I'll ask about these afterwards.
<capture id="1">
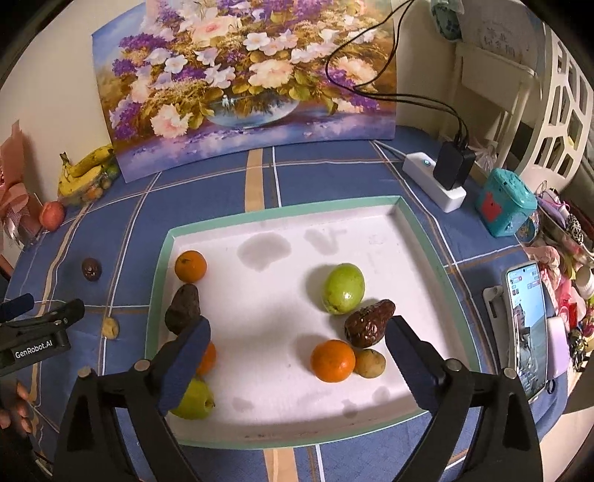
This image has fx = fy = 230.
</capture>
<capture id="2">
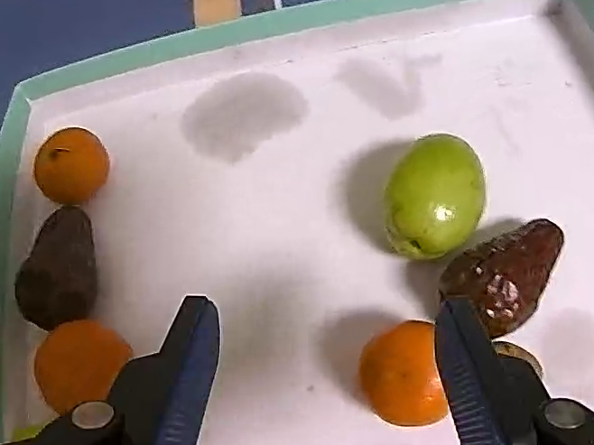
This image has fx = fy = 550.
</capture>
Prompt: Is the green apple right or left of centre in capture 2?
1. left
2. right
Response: 2

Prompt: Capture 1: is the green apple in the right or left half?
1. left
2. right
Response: 1

